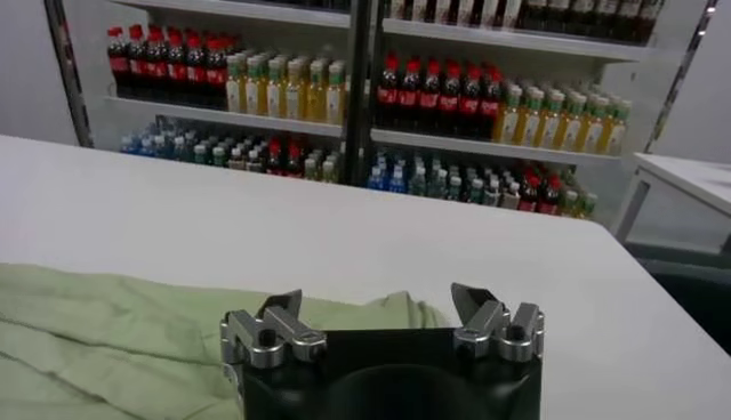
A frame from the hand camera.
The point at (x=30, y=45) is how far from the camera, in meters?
1.913
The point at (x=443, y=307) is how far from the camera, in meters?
0.414
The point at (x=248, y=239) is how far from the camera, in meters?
0.493
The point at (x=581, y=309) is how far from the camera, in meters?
0.437
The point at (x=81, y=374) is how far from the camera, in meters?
0.293
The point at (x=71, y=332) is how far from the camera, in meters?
0.327
